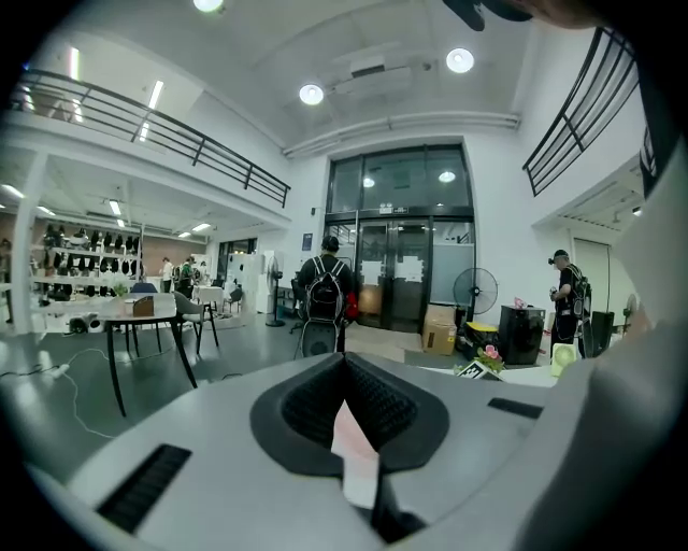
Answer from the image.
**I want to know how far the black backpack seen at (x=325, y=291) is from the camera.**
Its depth is about 152.3 cm.

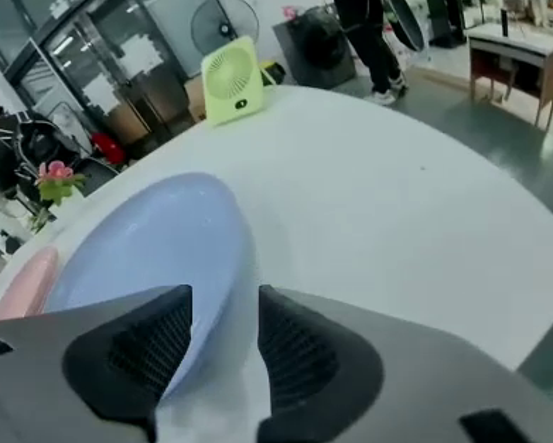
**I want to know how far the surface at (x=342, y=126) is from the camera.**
Its depth is about 26.3 cm.

